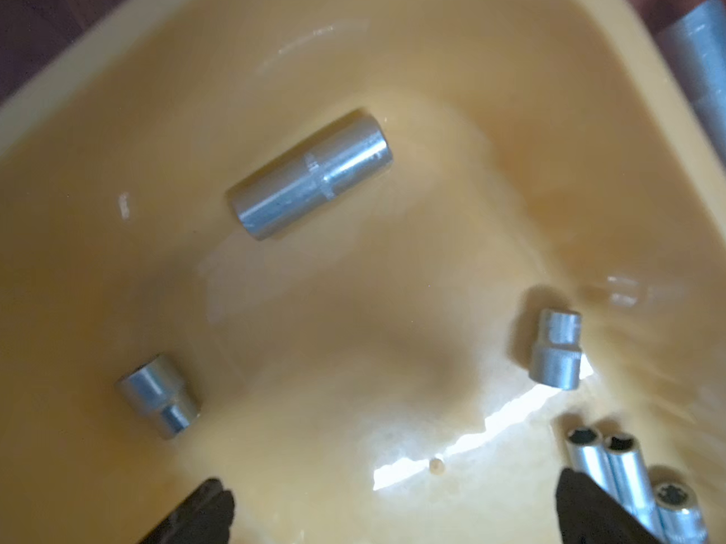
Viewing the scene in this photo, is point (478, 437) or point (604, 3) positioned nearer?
point (604, 3)

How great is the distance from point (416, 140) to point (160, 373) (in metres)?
0.108

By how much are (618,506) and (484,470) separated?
6.4 centimetres

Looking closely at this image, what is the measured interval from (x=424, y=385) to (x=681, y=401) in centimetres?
7.9

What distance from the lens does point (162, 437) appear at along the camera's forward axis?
0.429 feet

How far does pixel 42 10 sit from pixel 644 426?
0.783ft

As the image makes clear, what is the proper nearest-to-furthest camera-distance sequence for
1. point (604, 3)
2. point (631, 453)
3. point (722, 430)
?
point (604, 3) → point (722, 430) → point (631, 453)

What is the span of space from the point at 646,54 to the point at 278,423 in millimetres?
138

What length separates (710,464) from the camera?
107 millimetres

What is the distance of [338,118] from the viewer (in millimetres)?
123

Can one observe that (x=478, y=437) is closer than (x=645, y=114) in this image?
No

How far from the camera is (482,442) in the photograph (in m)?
0.132

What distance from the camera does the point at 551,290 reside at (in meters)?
0.123

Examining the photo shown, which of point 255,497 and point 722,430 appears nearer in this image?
point 722,430

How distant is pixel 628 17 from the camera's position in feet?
0.200

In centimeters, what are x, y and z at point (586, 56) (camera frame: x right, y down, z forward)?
(4.2, -3.8, 6.7)

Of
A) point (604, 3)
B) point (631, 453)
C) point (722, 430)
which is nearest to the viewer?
point (604, 3)

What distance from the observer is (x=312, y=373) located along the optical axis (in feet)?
0.437

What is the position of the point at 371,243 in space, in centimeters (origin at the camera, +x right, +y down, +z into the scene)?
(0.4, -0.9, 12.7)

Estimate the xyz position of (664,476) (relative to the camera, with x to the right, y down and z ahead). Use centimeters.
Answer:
(10.9, 6.9, 12.5)

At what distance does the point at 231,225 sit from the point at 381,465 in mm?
94

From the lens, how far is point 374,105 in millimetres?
122

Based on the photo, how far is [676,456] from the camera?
0.120 meters
